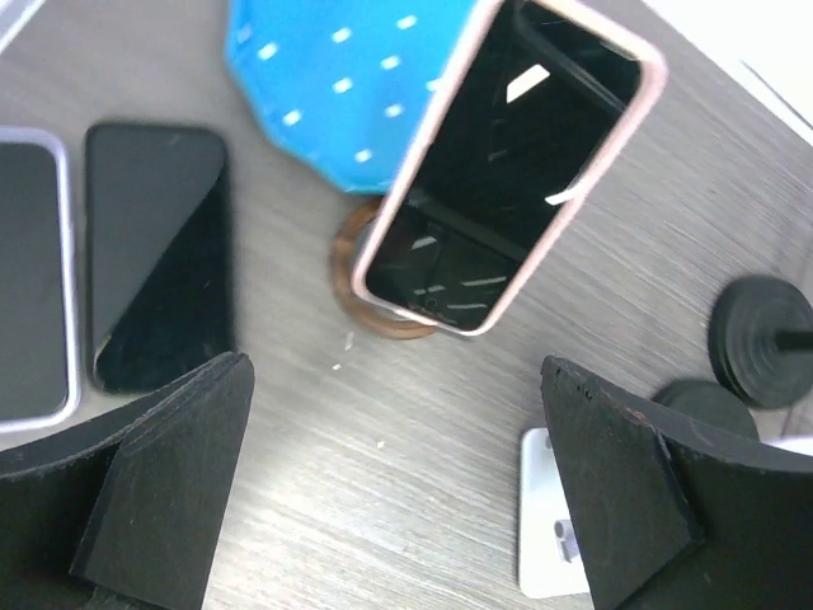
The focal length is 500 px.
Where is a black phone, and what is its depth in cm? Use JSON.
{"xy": [38, 286], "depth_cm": 25.1}
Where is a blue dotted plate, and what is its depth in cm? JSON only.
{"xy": [337, 75], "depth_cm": 31.1}
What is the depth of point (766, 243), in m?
0.425
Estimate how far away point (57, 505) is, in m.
0.065
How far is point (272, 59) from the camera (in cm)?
29.9
